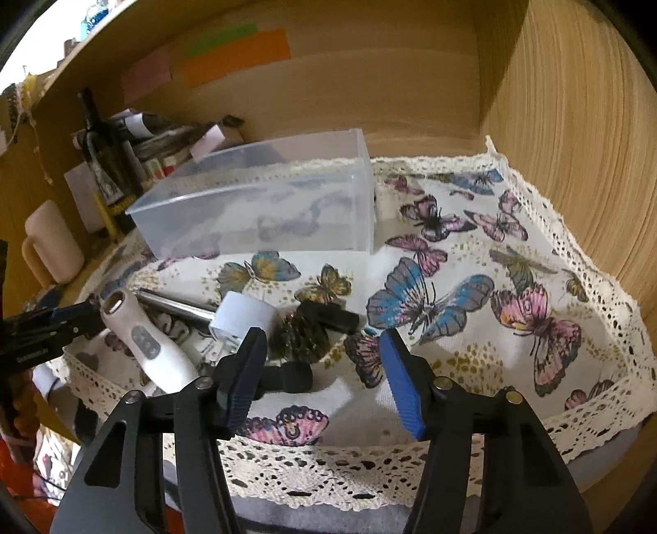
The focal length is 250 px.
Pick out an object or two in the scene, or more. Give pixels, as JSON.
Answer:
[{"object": "clear bin", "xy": [267, 206]}, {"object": "wooden side wall", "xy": [575, 144]}]

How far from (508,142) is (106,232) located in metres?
0.727

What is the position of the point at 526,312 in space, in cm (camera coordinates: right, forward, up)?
(14.6, 13.6, -2.9)

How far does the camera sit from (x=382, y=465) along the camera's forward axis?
9.1 centimetres

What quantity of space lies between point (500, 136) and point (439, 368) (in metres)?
0.354

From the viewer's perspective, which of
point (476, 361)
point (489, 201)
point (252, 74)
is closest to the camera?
point (476, 361)

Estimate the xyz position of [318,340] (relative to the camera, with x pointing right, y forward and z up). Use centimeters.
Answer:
(-0.2, 15.9, -4.4)

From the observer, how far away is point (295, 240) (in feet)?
0.731

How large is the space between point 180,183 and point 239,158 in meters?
0.094

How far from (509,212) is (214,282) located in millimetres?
336

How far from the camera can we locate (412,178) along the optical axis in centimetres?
31.5

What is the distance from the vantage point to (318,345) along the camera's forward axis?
0.515 ft

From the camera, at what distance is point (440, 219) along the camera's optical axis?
0.785 feet

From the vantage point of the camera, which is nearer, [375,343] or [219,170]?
[375,343]

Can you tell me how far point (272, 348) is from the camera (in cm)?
15.2

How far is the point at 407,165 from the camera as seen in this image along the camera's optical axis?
0.340 meters

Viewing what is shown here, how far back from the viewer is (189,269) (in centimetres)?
23.5
